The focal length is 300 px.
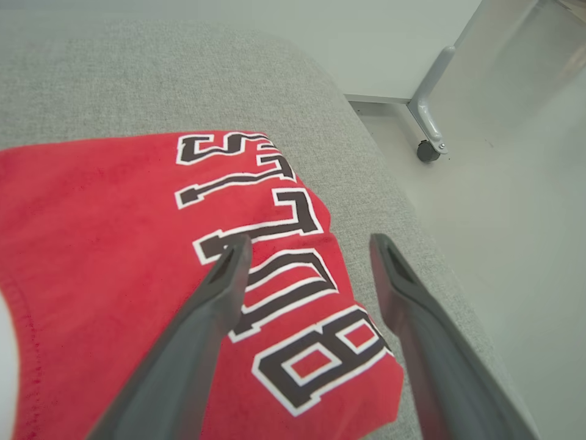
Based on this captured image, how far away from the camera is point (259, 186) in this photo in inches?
6.09

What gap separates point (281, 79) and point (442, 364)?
10.82 inches

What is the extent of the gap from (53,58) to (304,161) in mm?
189

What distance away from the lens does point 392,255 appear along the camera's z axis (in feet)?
0.312

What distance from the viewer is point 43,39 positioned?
0.216 m

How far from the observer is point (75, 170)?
0.442 feet

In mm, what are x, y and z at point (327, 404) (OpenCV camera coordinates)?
(13, 67, 109)

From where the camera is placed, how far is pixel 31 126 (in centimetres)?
16.8

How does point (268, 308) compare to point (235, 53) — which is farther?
point (235, 53)

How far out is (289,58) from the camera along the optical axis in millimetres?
313

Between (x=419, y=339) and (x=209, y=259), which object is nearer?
(x=419, y=339)

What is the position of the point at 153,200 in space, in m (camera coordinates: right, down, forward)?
(-0.063, -0.009, 0.138)

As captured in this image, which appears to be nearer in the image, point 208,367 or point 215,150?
point 208,367

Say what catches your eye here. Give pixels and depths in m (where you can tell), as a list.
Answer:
- garment [92, 244]: 0.119 m
- black-and-white lettering [274, 256]: 0.137 m
- floor [549, 214]

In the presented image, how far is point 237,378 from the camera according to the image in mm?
108

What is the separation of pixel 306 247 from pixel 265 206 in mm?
28

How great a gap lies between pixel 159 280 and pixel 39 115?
14.2 cm

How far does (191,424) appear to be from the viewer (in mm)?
63
